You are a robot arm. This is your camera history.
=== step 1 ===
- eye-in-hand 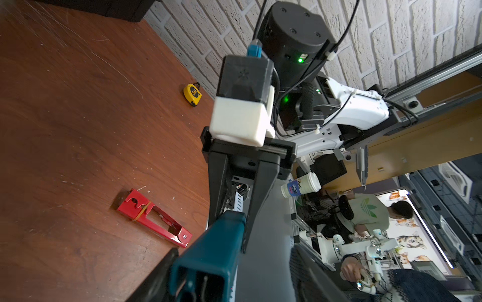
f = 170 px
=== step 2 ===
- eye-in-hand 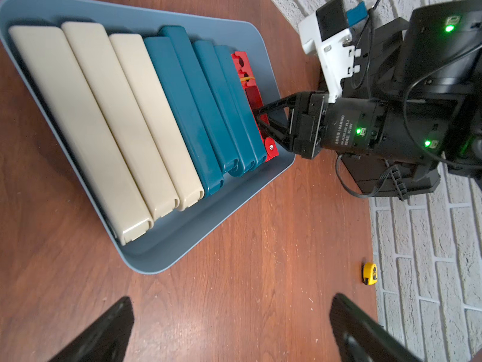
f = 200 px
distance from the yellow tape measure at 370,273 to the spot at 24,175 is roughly 0.722 m
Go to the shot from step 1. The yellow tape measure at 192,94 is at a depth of 0.526 m.
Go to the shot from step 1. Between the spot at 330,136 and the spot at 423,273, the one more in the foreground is the spot at 330,136.
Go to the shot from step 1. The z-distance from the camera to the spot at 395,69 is 0.613 m.
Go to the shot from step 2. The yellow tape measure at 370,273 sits 0.577 m from the camera.
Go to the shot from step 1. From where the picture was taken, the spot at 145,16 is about 0.540 m away.
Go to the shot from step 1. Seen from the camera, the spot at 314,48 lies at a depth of 0.166 m.
